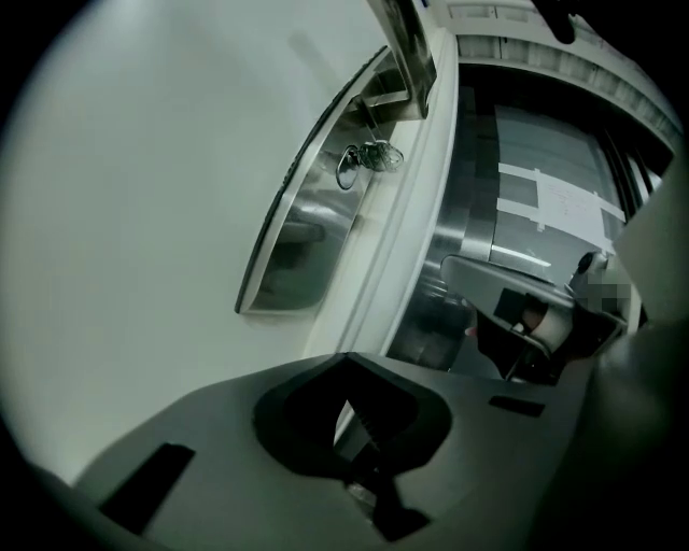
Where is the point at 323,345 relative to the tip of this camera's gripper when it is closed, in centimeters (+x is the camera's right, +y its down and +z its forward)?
(-3.0, 1.8, 4.5)

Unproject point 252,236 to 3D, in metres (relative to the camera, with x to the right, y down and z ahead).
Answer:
(-0.055, -0.023, 0.088)

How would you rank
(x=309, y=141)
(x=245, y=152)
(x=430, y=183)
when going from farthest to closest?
(x=430, y=183) > (x=309, y=141) > (x=245, y=152)

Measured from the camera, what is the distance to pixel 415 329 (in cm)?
38.6

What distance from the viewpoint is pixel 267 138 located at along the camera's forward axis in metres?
0.07

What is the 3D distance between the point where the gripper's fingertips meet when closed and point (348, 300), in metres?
0.05

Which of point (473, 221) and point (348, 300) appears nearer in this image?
point (348, 300)

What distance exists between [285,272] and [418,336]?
39.5 centimetres

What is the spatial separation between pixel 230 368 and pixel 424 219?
26.3 cm

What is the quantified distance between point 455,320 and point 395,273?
1.236 feet

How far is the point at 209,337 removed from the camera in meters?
0.08

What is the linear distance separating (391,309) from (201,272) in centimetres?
19.0

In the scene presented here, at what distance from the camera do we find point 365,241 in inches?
6.03

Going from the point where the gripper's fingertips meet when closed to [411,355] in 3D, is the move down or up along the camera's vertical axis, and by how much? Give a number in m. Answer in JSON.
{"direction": "down", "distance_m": 0.156}

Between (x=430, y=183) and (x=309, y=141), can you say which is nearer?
(x=309, y=141)

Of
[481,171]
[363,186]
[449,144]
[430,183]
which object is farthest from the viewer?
[481,171]

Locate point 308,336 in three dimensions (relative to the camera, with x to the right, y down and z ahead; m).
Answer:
(-0.038, 0.063, 0.158)

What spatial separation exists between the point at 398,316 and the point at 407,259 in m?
0.08

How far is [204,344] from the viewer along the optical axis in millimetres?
78

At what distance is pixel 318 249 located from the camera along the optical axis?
4.73 inches

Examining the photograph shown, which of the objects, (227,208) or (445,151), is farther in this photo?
(445,151)

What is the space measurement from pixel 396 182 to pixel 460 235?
334 mm

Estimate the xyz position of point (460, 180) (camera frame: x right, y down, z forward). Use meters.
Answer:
(0.335, -0.278, 0.376)

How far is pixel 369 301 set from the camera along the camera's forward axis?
0.542 feet

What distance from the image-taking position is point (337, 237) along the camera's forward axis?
0.13 meters

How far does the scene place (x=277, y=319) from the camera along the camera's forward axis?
0.395ft

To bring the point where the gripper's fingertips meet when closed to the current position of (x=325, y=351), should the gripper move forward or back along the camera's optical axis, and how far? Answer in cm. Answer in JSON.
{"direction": "forward", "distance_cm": 4.4}
